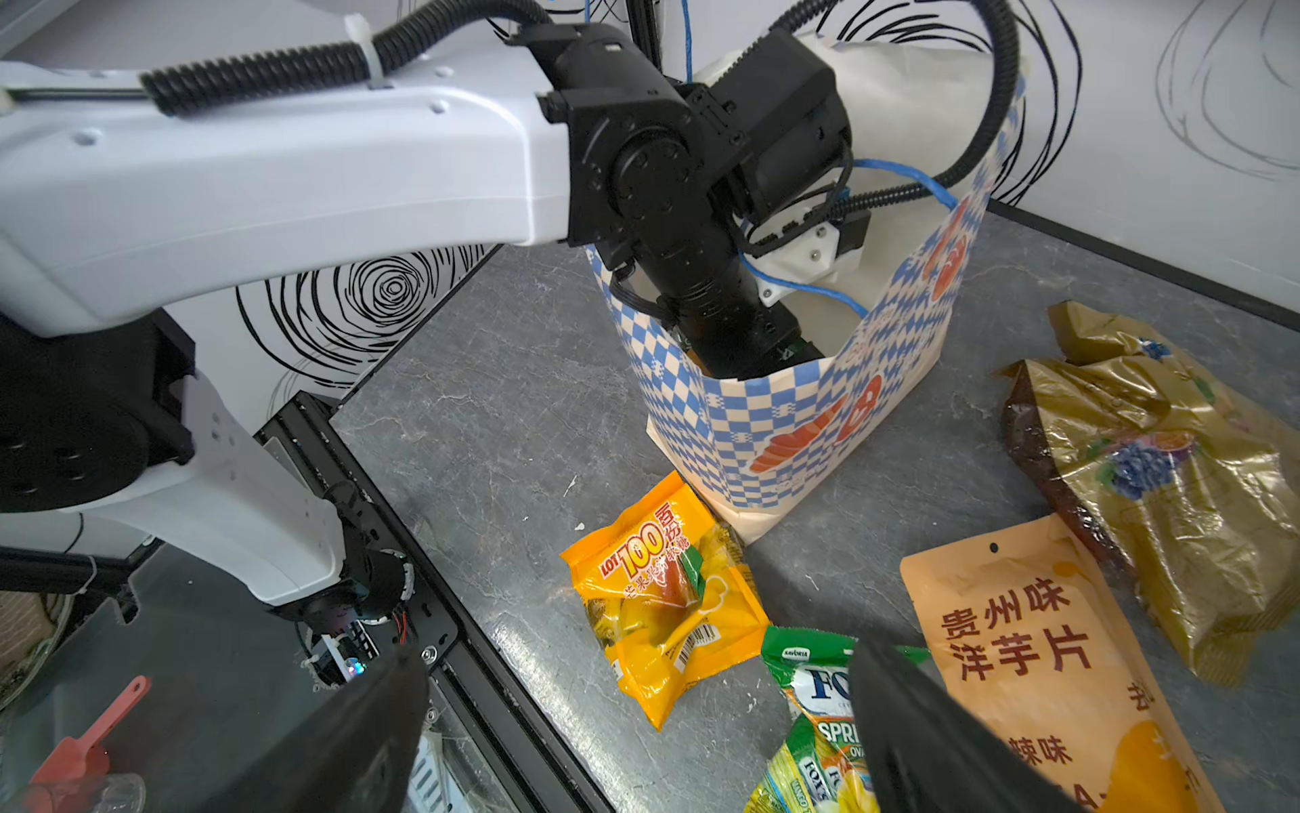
(1) To make the orange pouch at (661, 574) bump the gold-brown foil pack by a sideways shove, should the shove go rightward or leftward, as the camera sees it?
Solution: Rightward
(2) When adding a border on one side to centre the gold-brown foil pack, which side gets the border, right or left?
Solution: Right
